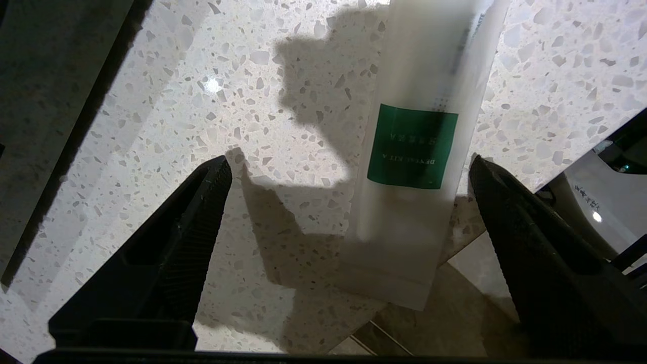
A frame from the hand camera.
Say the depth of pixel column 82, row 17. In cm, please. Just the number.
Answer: 12.6
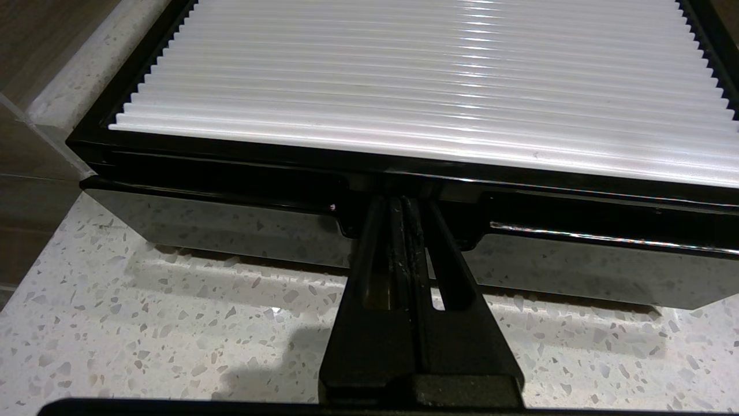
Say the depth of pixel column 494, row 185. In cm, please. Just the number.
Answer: 10.2
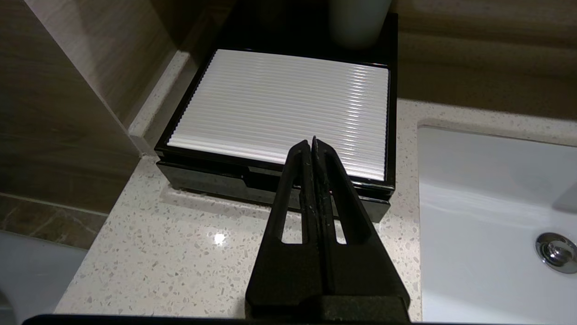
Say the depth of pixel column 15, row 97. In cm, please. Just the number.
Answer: 29.8
